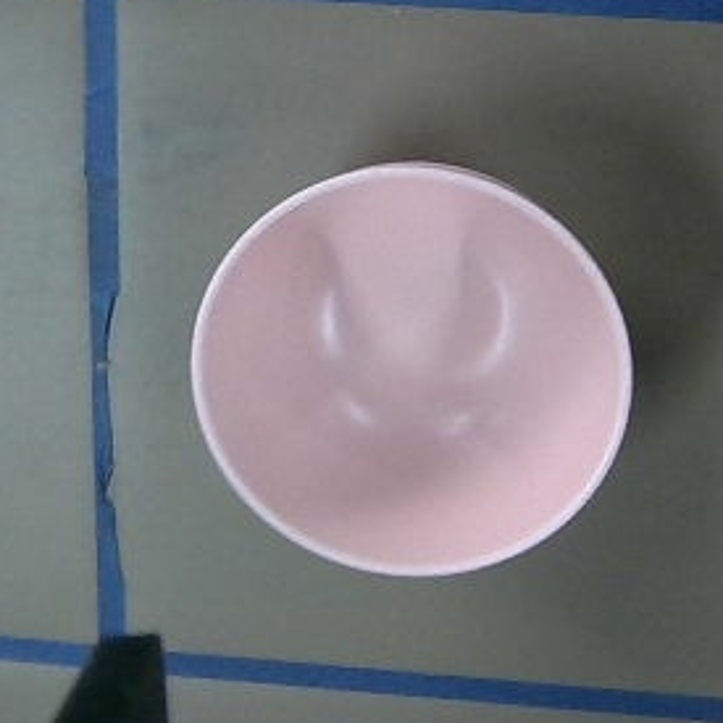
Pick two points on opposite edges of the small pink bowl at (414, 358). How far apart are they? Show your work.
Physical size ≈ 11.6 cm
Edges: (193, 369), (629, 369)
Size in pixels = 629 − 193 = 436 px
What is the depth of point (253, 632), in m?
0.41
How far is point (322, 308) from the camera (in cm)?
37.0
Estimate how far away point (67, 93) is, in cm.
36.4
